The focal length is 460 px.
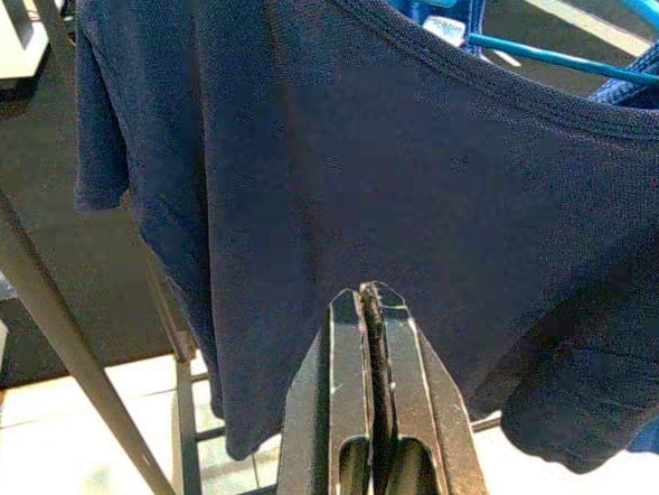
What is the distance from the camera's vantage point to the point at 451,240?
0.27 metres

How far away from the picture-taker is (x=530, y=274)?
27.5 centimetres

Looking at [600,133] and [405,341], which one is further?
[600,133]

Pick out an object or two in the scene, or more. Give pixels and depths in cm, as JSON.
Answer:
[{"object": "navy shirt", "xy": [414, 189], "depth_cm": 25.3}]

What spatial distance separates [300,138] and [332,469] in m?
0.21

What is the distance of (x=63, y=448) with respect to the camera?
0.79m

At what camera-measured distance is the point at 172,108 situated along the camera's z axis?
27.2cm

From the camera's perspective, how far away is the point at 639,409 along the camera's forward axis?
0.30m

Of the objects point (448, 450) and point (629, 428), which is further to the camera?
point (629, 428)

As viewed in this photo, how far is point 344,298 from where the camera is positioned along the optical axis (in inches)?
3.79

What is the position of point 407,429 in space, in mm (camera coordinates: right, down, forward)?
(12, 27, 69)

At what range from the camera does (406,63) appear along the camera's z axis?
0.671 ft

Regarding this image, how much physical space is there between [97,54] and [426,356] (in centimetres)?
27.9

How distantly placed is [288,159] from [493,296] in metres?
0.16

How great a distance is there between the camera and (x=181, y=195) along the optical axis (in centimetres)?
31.8

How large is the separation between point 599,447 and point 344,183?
277 millimetres

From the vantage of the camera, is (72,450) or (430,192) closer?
(430,192)

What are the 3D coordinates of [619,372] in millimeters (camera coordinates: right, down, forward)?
(185, 80, 289)
